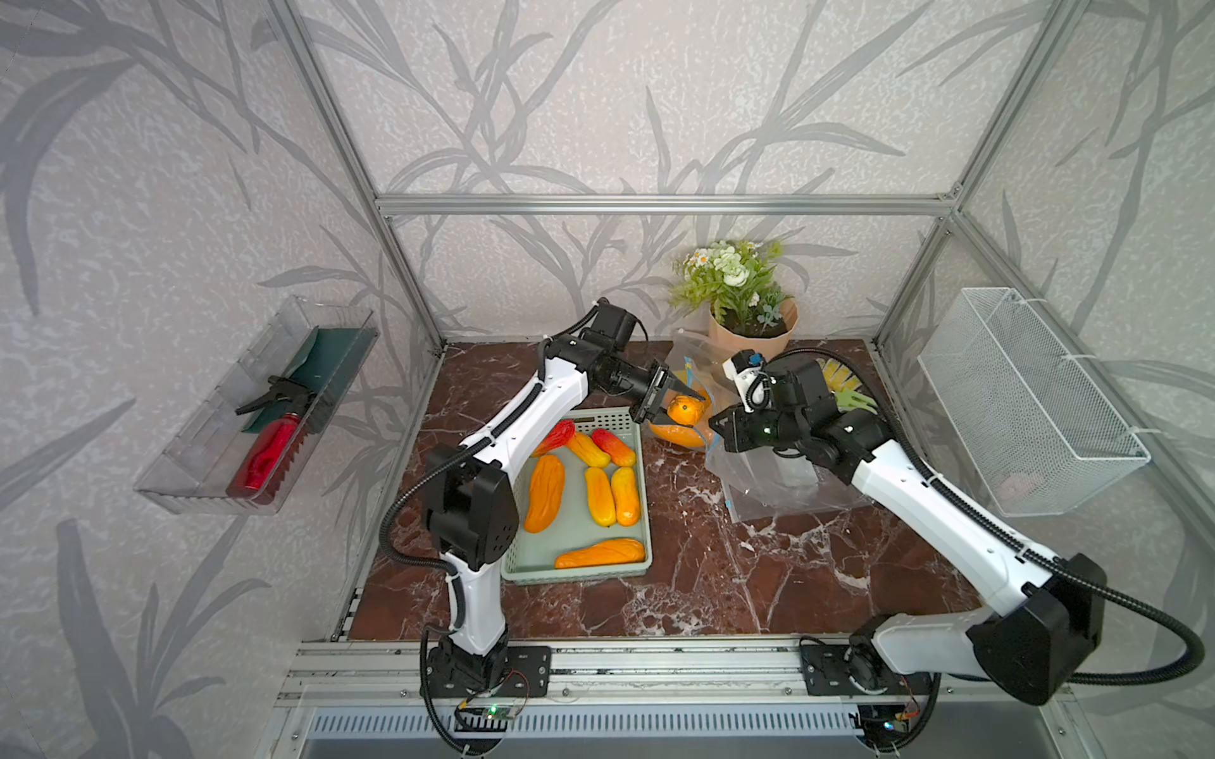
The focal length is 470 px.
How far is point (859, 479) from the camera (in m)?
0.531
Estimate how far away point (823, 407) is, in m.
0.587
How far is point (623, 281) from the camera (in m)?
1.140
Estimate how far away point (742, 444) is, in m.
0.677
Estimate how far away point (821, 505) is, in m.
0.929
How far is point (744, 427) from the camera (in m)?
0.682
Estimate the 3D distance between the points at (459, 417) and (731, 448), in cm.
68.5
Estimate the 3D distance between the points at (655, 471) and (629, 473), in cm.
7.3
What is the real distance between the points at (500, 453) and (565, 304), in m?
0.728
